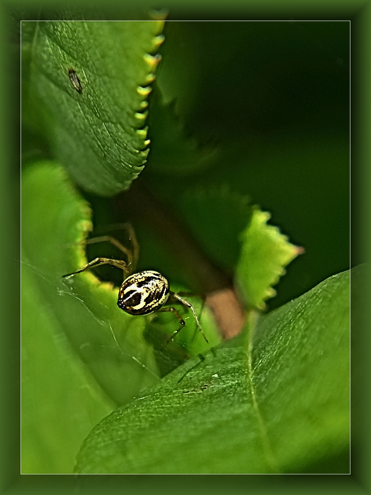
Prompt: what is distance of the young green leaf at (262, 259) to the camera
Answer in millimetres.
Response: That's 56 mm.

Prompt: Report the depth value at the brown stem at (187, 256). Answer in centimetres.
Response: 6.0 cm from the camera.

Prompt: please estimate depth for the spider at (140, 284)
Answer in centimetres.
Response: Somewhere near 5.8 cm.

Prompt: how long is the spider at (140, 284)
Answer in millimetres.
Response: close to 13 mm

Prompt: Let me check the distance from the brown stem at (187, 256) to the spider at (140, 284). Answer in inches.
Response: Approximately 0.2 in.

